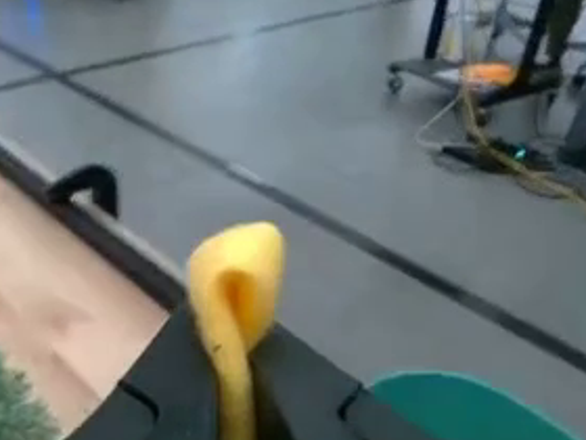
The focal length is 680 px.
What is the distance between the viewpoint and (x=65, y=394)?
45.7cm

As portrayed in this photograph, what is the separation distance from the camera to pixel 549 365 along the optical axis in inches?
77.00

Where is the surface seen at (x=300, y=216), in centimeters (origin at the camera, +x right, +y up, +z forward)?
(1.4, 1.1, 246.0)

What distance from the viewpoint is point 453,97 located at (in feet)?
11.69

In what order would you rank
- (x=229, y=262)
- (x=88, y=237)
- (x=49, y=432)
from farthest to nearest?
(x=88, y=237), (x=49, y=432), (x=229, y=262)

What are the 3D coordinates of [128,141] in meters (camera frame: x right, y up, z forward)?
(-0.699, 0.334, 2.826)

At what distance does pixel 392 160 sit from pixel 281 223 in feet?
2.44

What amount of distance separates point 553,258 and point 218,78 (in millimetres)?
1896

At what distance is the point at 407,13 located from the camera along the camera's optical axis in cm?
498.8

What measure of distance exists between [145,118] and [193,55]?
94.3cm

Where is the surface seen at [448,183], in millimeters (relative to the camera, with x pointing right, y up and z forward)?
(586, 143, 2830)

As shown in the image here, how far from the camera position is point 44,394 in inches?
17.84

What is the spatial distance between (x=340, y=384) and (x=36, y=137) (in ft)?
9.60

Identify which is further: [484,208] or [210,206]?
[484,208]

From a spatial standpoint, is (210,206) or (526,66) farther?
(526,66)

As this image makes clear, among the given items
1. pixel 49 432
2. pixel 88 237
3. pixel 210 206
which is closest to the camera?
pixel 49 432

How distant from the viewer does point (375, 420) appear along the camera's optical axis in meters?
0.07

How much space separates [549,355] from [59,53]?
2.89 metres

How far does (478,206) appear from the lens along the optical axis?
105.71 inches

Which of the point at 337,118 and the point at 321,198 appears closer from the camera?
the point at 321,198

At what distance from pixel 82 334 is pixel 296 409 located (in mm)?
475

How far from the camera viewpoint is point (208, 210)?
7.910ft

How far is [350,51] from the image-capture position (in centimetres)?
415.6
